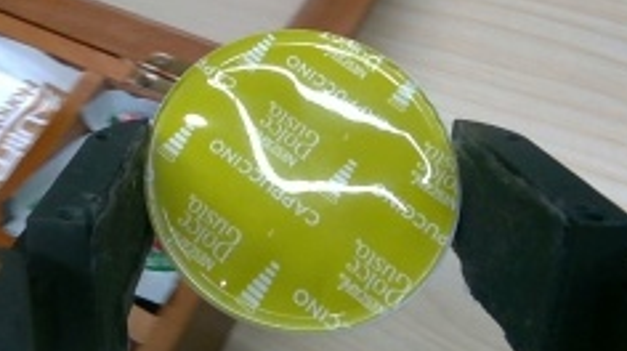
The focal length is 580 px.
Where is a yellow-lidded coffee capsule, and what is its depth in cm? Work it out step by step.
Pixel: (301, 192)
Opposite edges: (150, 163), (459, 198)
Size in pixels = sqrt((459 - 150)**2 + (198 - 163)**2) = 311 px
True size ~ 4.6 cm
Distance = focal length * true size / size in pixels = 580 * 4.6 / 311 = 8.6 cm
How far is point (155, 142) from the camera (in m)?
0.09
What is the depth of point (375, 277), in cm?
8.4
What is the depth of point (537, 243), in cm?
7.1
